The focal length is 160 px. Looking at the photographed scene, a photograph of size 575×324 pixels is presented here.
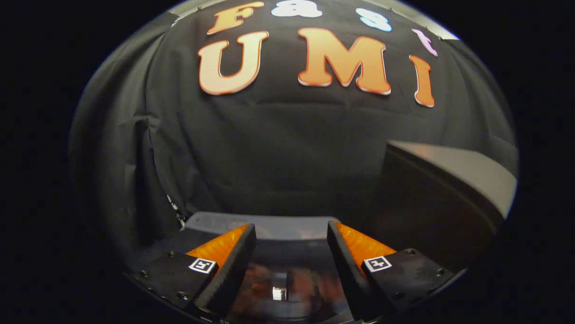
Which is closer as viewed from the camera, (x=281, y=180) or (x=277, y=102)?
(x=277, y=102)

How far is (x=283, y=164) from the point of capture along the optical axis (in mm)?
665

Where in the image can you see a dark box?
(441, 192)

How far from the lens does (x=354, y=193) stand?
2.301 ft

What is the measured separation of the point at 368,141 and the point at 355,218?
500 mm

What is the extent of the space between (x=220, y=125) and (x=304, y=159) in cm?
40.6

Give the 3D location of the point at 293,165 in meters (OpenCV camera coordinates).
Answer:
(0.026, 0.019, 0.664)

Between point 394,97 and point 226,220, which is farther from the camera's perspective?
point 394,97

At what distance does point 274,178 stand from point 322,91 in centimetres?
46.9

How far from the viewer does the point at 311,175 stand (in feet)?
2.218

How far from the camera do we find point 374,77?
0.495 m

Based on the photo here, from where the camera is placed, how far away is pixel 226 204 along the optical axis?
78.9cm

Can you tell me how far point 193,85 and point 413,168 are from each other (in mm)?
851

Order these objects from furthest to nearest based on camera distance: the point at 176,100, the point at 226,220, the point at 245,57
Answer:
the point at 176,100, the point at 245,57, the point at 226,220

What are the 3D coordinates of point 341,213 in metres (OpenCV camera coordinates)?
(0.287, 0.310, 0.752)

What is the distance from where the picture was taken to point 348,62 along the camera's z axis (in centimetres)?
48.1

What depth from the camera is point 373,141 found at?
0.603m

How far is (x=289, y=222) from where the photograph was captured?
37.6 cm
